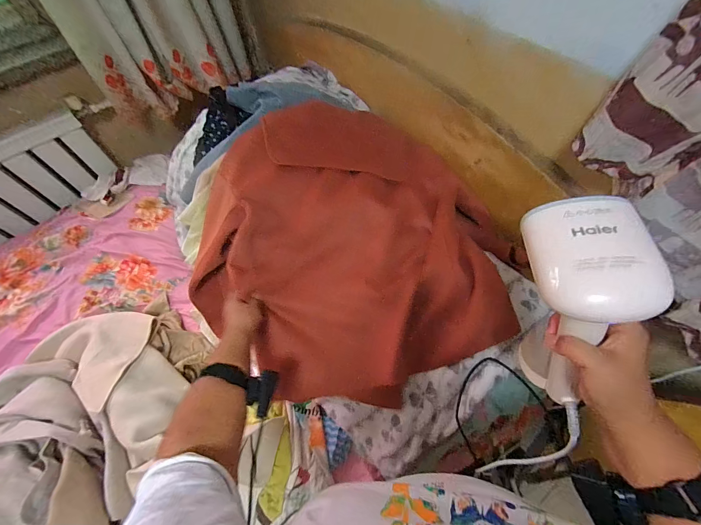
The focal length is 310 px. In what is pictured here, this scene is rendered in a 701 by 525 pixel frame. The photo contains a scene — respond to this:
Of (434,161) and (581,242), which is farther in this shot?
(434,161)

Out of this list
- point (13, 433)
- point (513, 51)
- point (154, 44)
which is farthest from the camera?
point (154, 44)

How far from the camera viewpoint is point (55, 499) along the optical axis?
63.0cm

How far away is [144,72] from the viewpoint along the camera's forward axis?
108.8 centimetres

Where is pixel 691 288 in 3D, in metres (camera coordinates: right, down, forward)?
(0.596, 0.046, 0.540)

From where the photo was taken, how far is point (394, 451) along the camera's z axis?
656 millimetres

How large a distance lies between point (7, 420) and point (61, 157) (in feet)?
3.075

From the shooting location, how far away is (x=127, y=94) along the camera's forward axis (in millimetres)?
1160

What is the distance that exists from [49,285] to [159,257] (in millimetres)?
354

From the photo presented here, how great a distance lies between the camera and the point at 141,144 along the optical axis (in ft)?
4.244

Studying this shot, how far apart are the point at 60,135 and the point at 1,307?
62.5 centimetres

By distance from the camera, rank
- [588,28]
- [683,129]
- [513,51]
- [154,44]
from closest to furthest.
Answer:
[683,129], [588,28], [513,51], [154,44]

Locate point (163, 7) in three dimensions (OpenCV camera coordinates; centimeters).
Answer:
(-59.7, -81.6, 98.5)

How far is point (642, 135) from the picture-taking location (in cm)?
43.9

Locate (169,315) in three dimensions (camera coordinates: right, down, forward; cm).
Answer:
(-55.5, 16.2, 94.8)

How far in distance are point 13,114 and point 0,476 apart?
1.085m

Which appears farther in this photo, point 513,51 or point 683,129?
point 513,51

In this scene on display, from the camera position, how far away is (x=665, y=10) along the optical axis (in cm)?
41.3

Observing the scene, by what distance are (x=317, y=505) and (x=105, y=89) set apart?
1.457 metres

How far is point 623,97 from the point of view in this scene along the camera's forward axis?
428 mm

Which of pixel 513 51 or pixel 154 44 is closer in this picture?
pixel 513 51

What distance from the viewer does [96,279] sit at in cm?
103.3

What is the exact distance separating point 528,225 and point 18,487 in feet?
3.427
